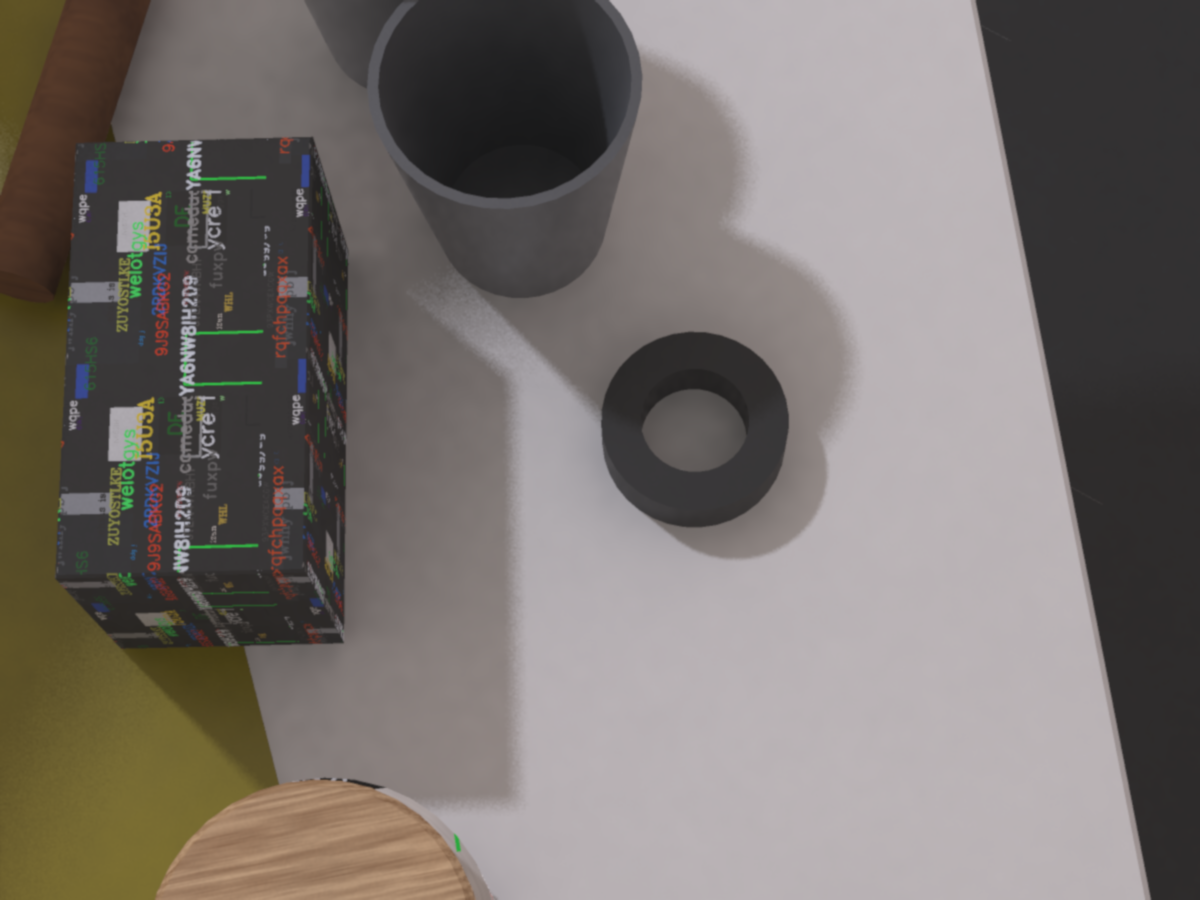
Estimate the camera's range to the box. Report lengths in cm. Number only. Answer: 65.3
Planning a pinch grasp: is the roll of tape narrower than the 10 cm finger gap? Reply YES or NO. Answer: YES
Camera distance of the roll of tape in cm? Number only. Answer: 72.6
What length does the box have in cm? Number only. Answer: 14.7
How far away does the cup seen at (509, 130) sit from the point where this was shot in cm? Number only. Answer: 75.5
